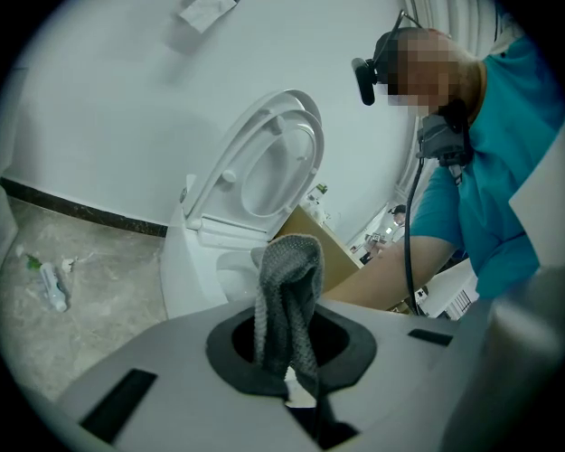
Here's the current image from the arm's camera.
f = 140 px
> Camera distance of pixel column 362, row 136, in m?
It's 0.981 meters away.
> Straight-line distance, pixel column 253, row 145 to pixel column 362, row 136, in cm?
It comes to 119.6 centimeters.
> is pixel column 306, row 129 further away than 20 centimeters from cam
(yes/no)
yes
